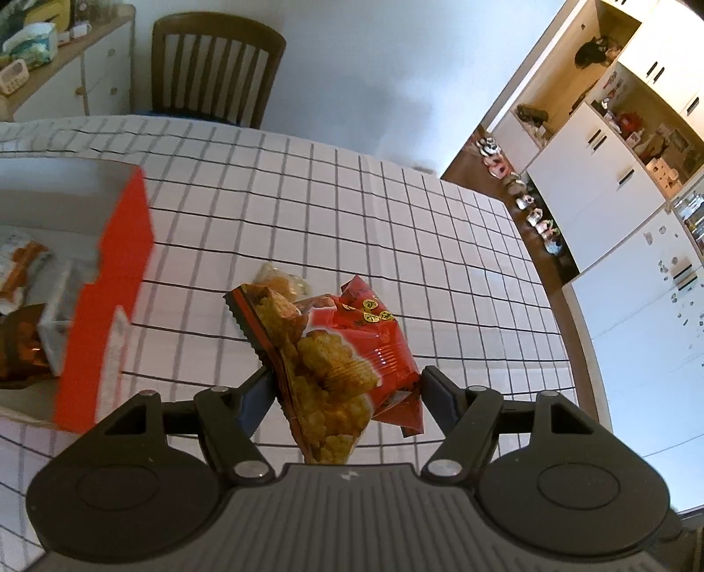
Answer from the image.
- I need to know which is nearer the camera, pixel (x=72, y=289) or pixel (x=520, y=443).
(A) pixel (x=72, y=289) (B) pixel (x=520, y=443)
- A
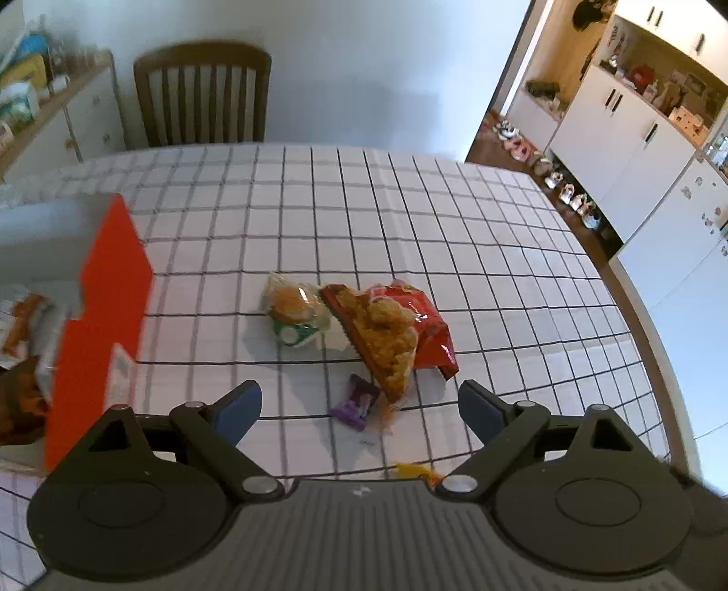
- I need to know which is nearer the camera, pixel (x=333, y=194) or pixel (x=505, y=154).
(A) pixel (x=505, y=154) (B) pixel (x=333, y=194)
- B
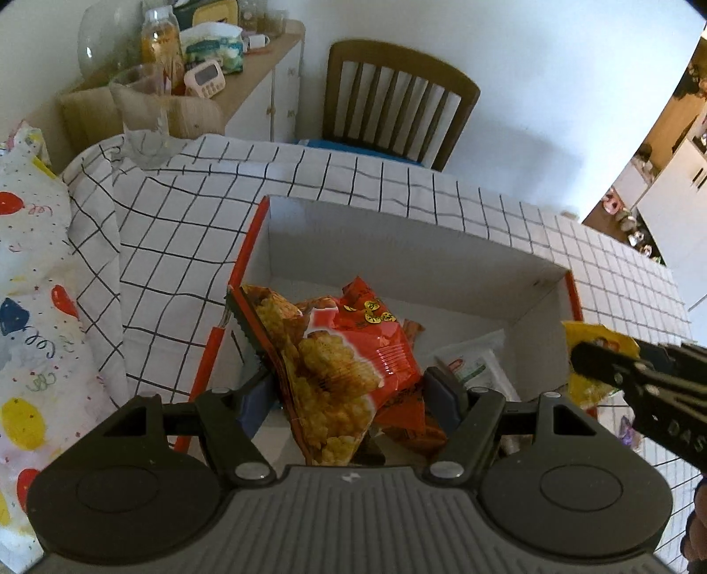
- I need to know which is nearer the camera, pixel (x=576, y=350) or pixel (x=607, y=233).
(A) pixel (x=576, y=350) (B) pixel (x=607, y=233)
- A
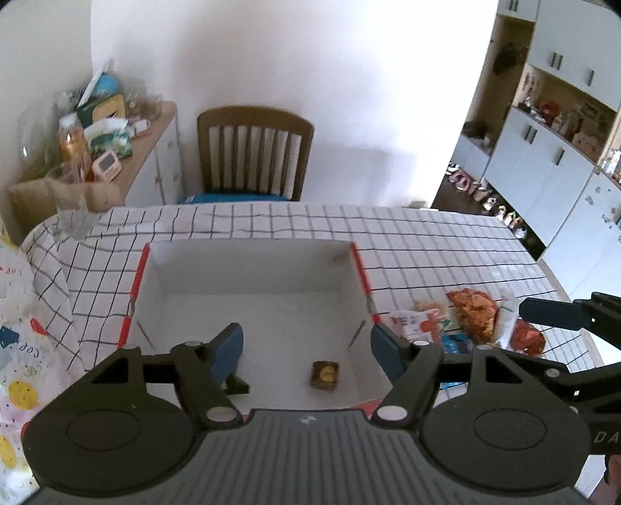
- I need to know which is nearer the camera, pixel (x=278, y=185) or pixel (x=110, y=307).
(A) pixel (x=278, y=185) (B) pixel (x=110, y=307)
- B
